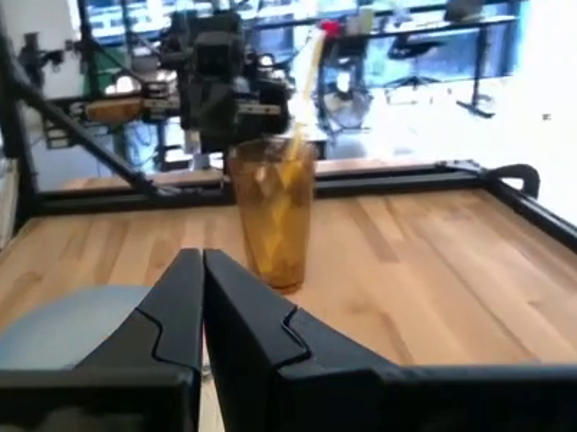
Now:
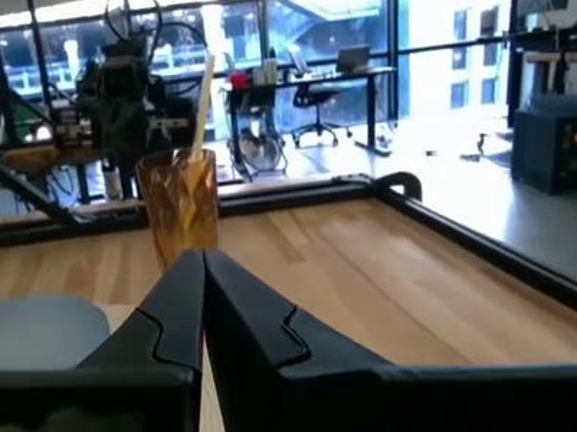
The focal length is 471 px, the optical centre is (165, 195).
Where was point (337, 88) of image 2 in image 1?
[441, 39]
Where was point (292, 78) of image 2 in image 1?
[390, 28]
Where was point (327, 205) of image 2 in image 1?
[427, 194]
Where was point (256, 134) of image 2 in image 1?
[344, 89]
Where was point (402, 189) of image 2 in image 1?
[518, 184]
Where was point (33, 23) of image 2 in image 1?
out of view
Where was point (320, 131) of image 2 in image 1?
[415, 87]
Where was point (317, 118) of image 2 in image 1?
[414, 71]
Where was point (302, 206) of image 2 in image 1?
[399, 193]
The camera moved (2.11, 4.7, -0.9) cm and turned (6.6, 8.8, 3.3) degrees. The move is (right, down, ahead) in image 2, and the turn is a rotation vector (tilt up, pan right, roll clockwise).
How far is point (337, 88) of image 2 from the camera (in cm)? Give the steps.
Same point in image 1: (441, 39)
Lens distortion: small
With the camera's turn undone = (441, 39) rotated by (-6.6, -8.8, -3.3) degrees = (338, 94)
Parallax in y = 94 - 88 = 6 px, too small to triangulate
Depth ~ 454.4 cm
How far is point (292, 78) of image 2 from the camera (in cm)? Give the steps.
Same point in image 1: (390, 28)
Lens distortion: small
With the camera's turn undone = (390, 28) rotated by (-6.6, -8.8, -3.3) degrees = (293, 85)
Parallax in y = 85 - 78 = 7 px, too small to triangulate
Depth ~ 442.8 cm
